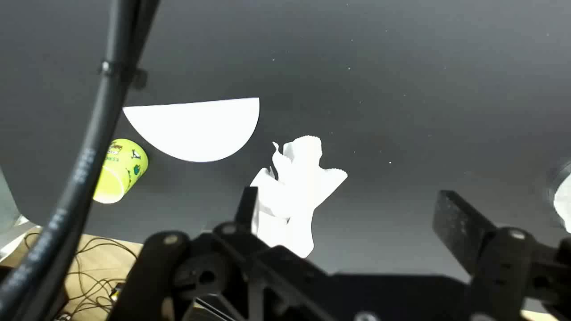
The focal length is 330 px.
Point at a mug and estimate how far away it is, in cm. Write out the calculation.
Pixel: (127, 167)
Edge pixels: (111, 203), (134, 141)
Span in pixels = sqrt((134 - 111)**2 + (203 - 141)**2) = 66 px
Actual span ~ 12.3 cm
Distance = focal length * actual span / span in pixels = 330 * 12.3 / 66 = 61.5 cm
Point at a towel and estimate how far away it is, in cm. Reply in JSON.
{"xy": [304, 183], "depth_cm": 36.2}
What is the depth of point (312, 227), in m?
0.702
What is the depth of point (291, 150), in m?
0.372
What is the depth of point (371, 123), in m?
0.563
